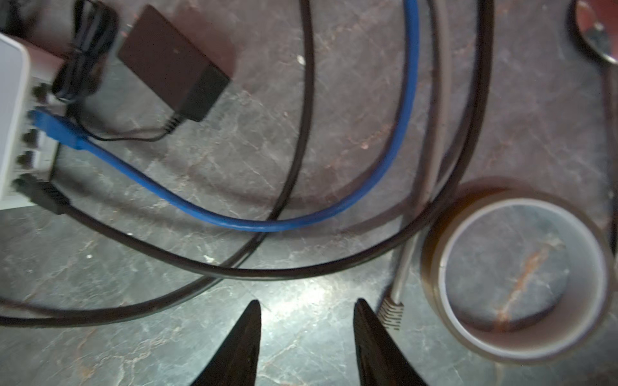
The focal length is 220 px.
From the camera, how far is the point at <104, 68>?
5.9 in
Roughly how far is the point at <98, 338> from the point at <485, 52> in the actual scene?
12.5 in
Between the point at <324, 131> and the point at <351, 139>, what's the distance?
0.7 in
